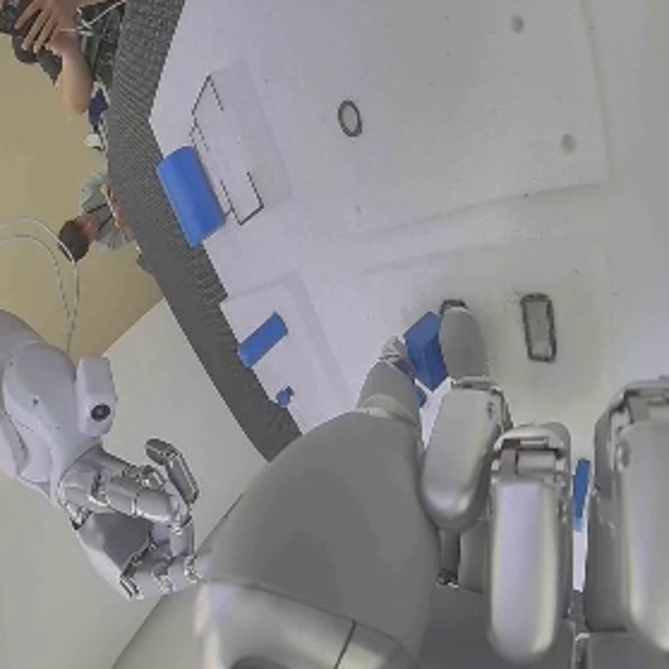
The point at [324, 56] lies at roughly 12.1cm from the camera.
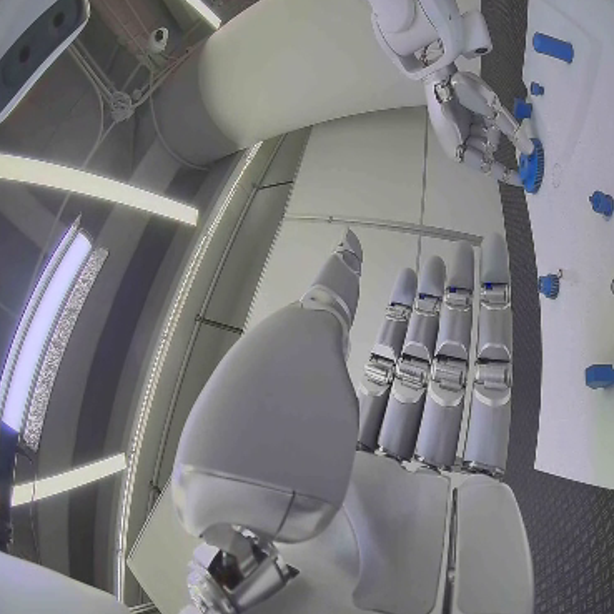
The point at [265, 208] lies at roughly 198.8cm from the camera.
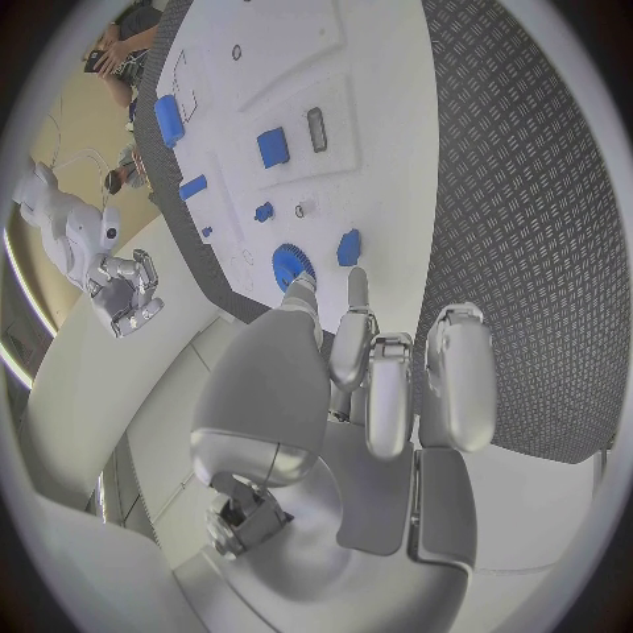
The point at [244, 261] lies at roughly 26.5cm from the camera.
